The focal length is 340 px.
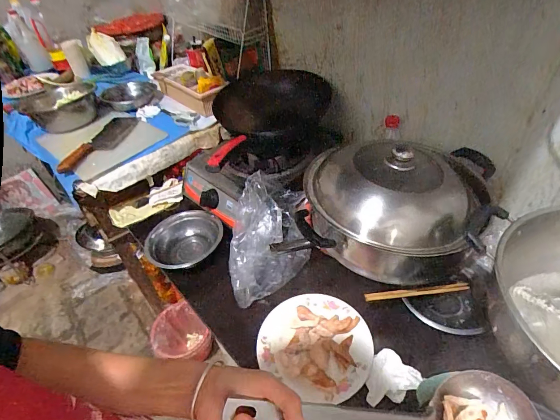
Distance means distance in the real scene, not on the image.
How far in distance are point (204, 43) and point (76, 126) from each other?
44.7 centimetres

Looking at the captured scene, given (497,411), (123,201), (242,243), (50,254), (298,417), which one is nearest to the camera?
(298,417)

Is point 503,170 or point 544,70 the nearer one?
point 544,70

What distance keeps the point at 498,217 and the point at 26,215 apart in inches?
76.15

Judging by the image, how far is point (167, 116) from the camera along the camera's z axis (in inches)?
39.88

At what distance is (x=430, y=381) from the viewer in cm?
42.8

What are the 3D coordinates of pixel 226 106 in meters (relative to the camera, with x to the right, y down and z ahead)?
(-0.154, -0.294, 0.967)

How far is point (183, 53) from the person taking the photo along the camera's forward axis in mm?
1096

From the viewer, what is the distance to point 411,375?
1.792 feet

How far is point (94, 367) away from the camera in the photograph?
13.27 inches

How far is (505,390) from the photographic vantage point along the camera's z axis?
394mm

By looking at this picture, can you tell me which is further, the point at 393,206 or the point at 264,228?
the point at 264,228

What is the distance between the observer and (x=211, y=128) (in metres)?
0.969

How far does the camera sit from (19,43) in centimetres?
119.5

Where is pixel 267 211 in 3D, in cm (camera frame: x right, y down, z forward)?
(-2.6, 0.3, 69.7)

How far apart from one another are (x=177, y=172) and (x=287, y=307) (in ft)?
1.896

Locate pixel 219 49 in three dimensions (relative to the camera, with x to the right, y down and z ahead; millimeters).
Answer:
(-175, -468, 987)

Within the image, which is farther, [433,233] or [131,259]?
[131,259]

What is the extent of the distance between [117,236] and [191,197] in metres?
0.275

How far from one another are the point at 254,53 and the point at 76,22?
0.835 m

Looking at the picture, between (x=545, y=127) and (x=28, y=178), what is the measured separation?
78.31 inches

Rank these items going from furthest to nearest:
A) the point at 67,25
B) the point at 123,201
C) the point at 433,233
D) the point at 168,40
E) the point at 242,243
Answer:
the point at 67,25 → the point at 168,40 → the point at 123,201 → the point at 242,243 → the point at 433,233

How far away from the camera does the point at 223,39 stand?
0.946 meters
